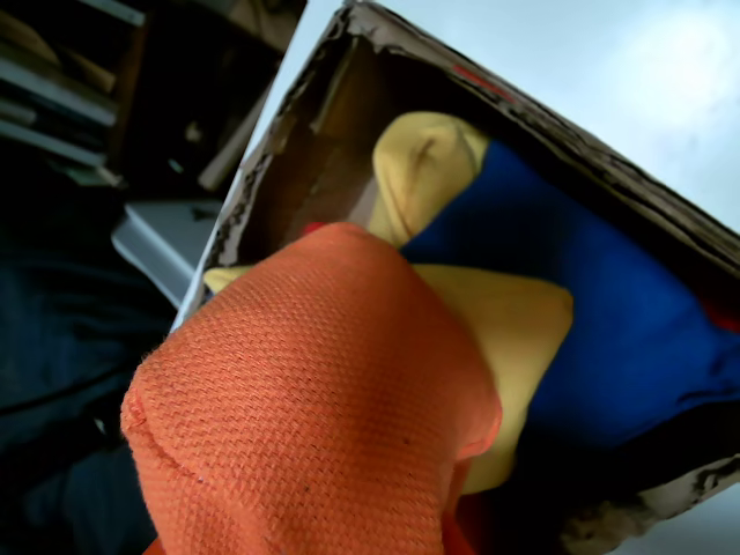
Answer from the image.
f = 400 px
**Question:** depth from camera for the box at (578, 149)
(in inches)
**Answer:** 3.6 in

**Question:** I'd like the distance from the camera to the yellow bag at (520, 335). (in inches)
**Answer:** 3.5 in

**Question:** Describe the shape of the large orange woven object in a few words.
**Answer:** bulging, with rounded corners

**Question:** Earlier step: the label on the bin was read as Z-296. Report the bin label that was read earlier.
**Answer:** Z-296

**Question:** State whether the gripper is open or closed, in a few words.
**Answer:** can't tell, fingers not clearly visible

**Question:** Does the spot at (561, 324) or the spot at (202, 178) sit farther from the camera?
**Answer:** The spot at (202, 178)

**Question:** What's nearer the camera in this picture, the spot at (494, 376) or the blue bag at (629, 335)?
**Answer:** The spot at (494, 376)

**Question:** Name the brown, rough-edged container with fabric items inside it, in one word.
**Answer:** box

